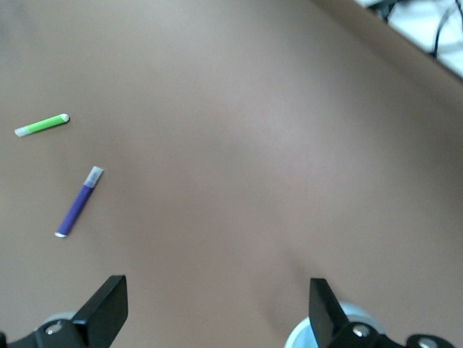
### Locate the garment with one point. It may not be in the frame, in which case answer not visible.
not visible

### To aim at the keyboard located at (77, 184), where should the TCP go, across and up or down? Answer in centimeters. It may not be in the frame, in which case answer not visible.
not visible

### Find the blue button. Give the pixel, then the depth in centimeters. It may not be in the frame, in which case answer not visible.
not visible

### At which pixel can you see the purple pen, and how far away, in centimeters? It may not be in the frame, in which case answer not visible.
(78, 203), 51.7 cm

